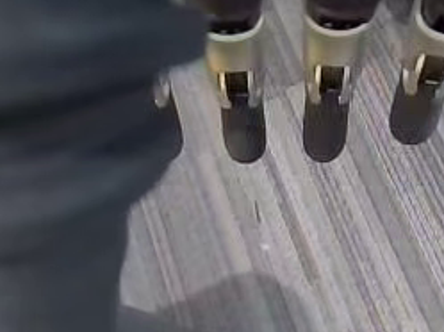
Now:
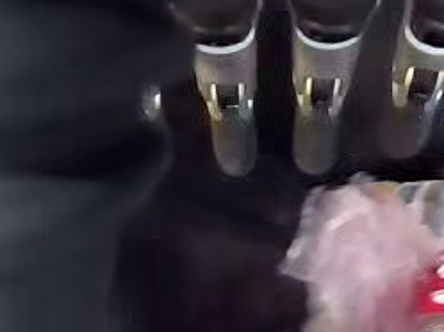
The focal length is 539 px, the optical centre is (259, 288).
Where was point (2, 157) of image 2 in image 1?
on the gripper
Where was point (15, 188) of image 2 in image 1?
on the gripper
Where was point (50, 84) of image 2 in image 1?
on the gripper
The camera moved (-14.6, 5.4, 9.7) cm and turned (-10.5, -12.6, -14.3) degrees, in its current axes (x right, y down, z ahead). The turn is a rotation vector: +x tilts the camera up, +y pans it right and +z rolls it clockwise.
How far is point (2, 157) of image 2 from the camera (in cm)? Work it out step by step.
In image 1: it moves with the camera, so can't triangulate
Depth by eye ≈ 4.7 cm
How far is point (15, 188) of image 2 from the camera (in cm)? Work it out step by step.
In image 1: it moves with the camera, so can't triangulate
Depth by eye ≈ 4.8 cm
